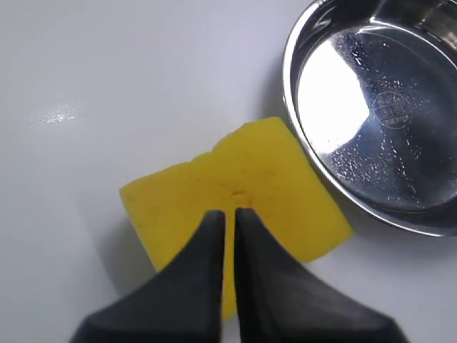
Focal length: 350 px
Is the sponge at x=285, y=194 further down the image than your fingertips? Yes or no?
no

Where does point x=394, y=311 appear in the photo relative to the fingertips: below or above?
below

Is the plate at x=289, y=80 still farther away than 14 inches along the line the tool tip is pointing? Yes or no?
no

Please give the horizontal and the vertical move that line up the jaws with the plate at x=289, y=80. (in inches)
1.9 inches right, 1.1 inches up

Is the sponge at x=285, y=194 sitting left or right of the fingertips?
right

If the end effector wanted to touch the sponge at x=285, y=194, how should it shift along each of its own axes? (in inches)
1.5 inches right, 1.4 inches down, 4.4 inches forward

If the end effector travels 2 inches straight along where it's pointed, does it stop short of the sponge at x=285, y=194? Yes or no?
yes

